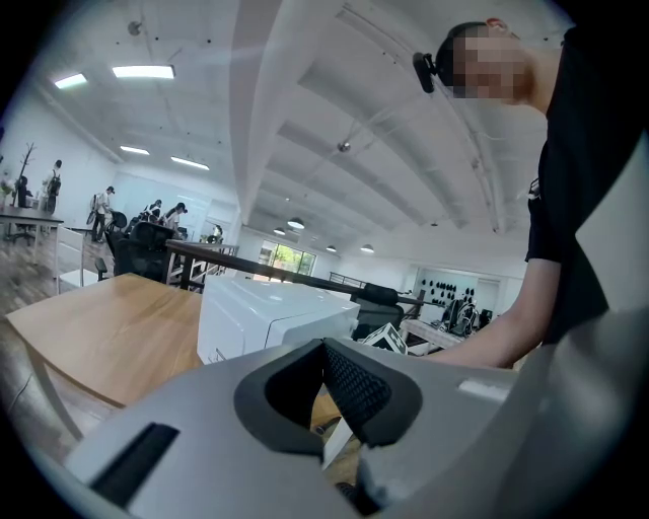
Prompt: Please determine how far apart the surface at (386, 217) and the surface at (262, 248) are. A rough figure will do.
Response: About 4.9 m.

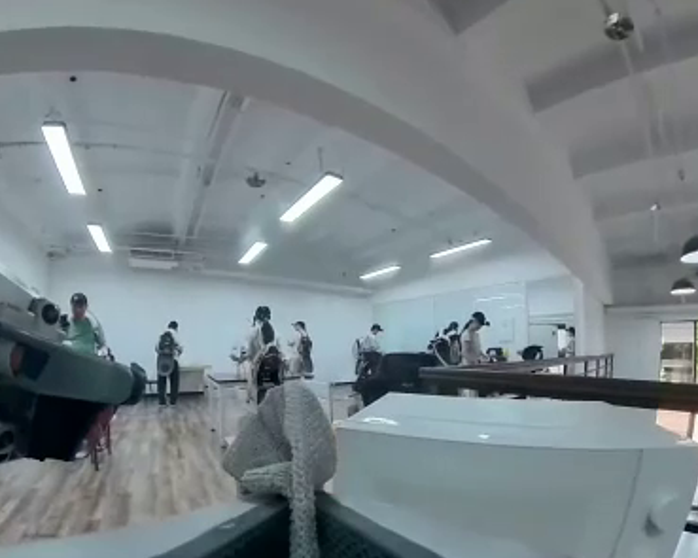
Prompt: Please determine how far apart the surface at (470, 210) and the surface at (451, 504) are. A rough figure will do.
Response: About 5.6 m.

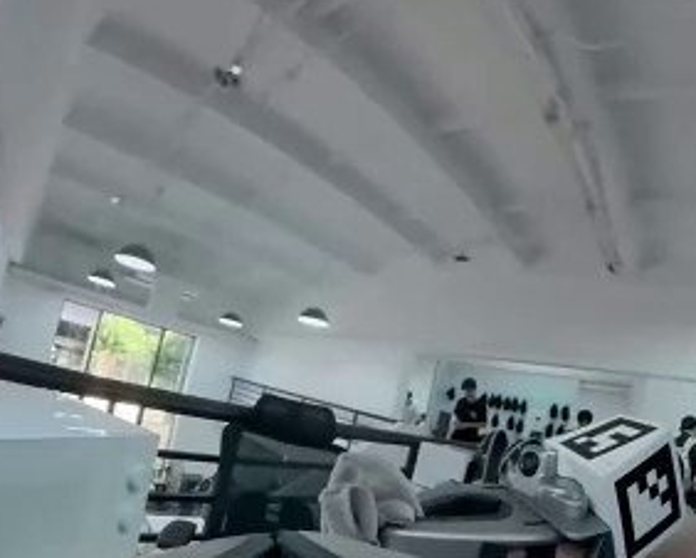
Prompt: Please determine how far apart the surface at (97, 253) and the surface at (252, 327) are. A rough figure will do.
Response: About 2.8 m.

